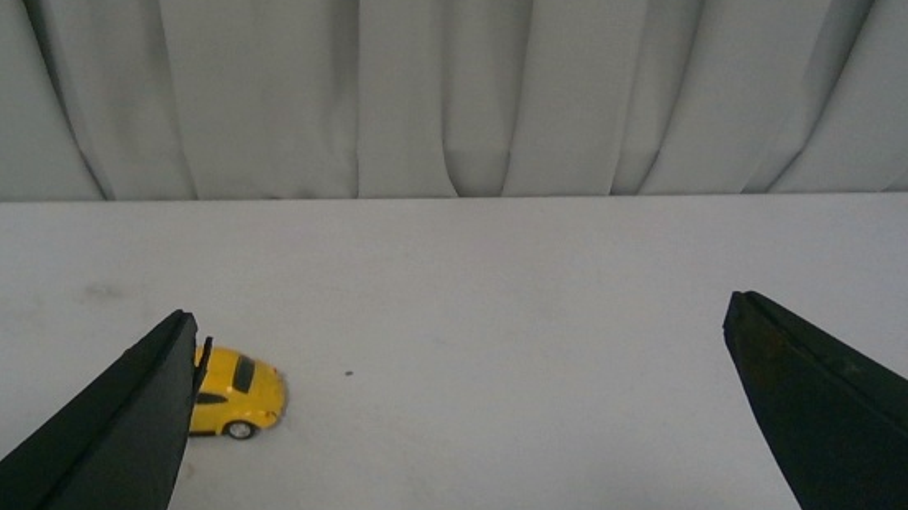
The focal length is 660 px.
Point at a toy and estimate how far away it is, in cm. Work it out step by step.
Pixel: (240, 398)
Endpoints: (230, 437), (252, 359)
Size in pixels = sqrt((252 - 230)**2 + (437 - 359)**2) = 81 px
Real size ~ 4.6 cm
Distance from the camera = focal length * real size / size in pixels = 660 * 4.6 / 81 = 37.5 cm
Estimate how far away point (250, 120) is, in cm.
51.7
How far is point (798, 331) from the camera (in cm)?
8.5
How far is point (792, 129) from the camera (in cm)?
54.4
